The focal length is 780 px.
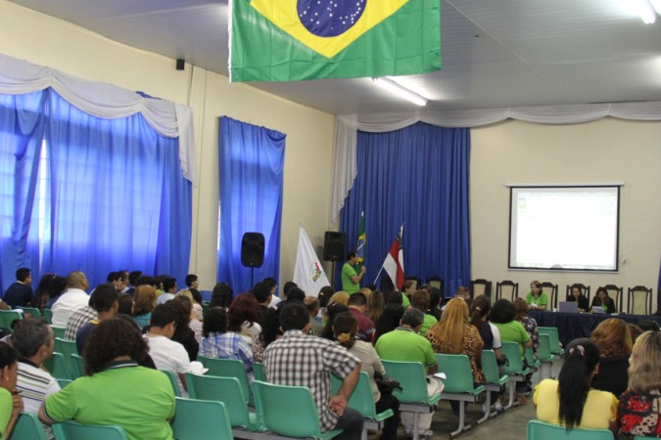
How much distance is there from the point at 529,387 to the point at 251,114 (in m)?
7.23

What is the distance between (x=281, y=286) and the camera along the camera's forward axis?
48.3 feet

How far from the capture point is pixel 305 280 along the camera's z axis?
47.0ft

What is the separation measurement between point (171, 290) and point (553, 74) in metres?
6.82

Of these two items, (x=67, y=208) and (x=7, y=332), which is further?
(x=67, y=208)

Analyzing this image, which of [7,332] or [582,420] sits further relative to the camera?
[7,332]

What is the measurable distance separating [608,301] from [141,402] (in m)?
10.3

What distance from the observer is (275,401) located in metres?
4.61

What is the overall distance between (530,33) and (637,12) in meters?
1.42

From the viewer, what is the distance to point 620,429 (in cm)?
371

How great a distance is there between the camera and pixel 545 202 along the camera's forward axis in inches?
567

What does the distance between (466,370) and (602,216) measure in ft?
28.0

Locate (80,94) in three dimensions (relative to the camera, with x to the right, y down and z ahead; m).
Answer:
(-3.24, -1.63, 10.34)

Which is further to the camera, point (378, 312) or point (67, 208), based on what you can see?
point (67, 208)

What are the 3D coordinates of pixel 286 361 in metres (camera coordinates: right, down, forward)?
(-0.26, 0.85, 4.73)

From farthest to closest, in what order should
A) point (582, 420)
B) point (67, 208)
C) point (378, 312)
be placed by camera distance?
point (67, 208) → point (378, 312) → point (582, 420)

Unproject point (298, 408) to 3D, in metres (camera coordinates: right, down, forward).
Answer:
(-0.19, 1.09, 4.53)

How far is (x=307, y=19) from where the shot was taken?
225 inches

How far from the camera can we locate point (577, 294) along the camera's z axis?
41.7ft

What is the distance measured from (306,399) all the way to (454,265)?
35.2 ft

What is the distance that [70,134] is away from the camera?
1024 cm

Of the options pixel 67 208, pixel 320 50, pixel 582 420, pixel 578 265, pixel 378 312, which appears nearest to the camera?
pixel 582 420

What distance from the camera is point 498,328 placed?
749 cm
